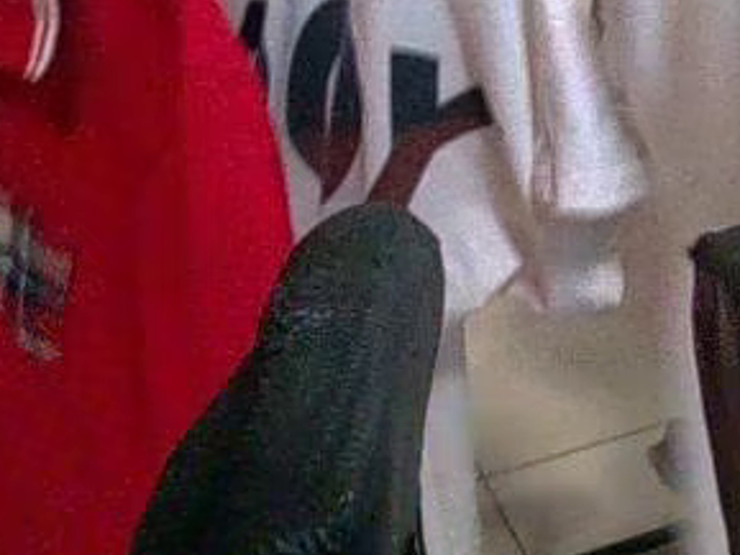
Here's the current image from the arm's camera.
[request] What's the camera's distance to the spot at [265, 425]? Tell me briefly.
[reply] Roughly 6.9 cm.
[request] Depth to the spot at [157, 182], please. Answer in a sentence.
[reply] It's about 36.3 cm away.
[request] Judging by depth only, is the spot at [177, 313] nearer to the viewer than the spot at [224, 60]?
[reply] no
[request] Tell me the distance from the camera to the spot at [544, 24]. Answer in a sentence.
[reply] The spot at [544, 24] sits about 34.2 cm away.
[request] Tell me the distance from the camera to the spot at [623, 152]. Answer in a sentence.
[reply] The camera is 37.1 cm from the spot at [623, 152].
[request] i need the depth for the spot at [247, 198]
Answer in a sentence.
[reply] I'd estimate 34.7 cm.
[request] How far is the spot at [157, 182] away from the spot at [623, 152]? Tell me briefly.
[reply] About 16.5 cm.
